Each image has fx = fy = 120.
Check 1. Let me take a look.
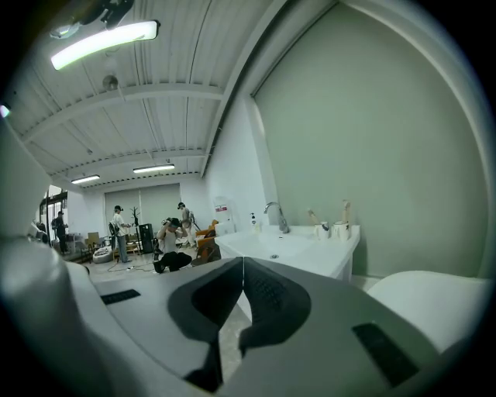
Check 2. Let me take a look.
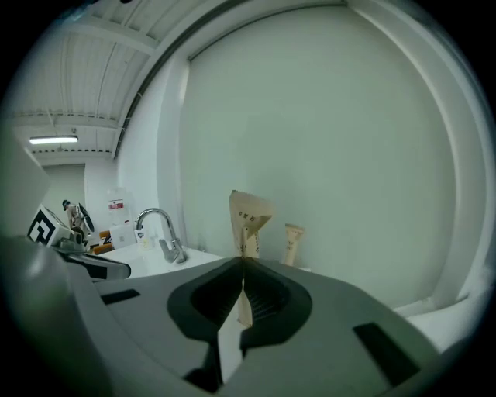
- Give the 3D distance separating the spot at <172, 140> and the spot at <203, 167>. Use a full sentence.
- The vector from the spot at <172, 140> to the spot at <203, 167> has a length of 38 cm.
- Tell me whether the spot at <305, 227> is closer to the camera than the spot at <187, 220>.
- Yes
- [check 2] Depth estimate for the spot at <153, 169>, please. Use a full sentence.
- From where the picture was taken, the spot at <153, 169> is about 62 cm away.
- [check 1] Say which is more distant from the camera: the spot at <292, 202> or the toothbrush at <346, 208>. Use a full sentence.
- In terms of distance to the camera, between the spot at <292, 202> and the toothbrush at <346, 208> the larger belongs to the spot at <292, 202>.
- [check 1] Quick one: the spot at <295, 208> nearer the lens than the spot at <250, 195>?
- Yes
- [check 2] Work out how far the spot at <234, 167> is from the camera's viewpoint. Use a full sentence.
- The depth of the spot at <234, 167> is 52 cm.
